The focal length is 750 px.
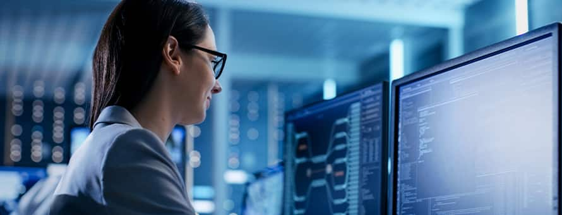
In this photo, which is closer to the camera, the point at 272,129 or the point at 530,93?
the point at 530,93

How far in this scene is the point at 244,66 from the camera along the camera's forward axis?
5.41m

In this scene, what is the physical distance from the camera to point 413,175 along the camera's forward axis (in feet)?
4.46

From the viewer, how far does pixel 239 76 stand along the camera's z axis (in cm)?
545

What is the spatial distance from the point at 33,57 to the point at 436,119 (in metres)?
4.84

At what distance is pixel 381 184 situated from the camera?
1.52 meters

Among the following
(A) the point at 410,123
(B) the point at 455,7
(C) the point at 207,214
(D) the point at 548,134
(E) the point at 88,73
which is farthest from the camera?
(E) the point at 88,73

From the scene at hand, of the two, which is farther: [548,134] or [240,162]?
[240,162]

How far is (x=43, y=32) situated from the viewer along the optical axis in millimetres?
4957

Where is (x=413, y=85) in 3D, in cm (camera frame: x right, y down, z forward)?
(25, -4, 140)

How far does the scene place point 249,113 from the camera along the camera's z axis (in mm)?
5395

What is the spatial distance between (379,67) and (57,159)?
94.6 inches

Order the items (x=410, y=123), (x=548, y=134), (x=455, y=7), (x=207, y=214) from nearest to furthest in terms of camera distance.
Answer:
1. (x=548, y=134)
2. (x=410, y=123)
3. (x=207, y=214)
4. (x=455, y=7)

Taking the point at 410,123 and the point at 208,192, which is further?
the point at 208,192

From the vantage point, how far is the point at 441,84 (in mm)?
1307

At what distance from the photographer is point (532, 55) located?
108cm

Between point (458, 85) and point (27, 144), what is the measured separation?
4.46 metres

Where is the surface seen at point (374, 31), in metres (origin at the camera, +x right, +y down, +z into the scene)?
(0.63, -0.51, 5.02)

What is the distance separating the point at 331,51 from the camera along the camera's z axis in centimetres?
547

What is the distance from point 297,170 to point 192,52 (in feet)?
2.60

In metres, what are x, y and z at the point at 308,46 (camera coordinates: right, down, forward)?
(0.20, -0.44, 5.35)

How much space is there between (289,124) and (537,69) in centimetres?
96

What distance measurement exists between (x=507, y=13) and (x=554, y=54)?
12.0 ft
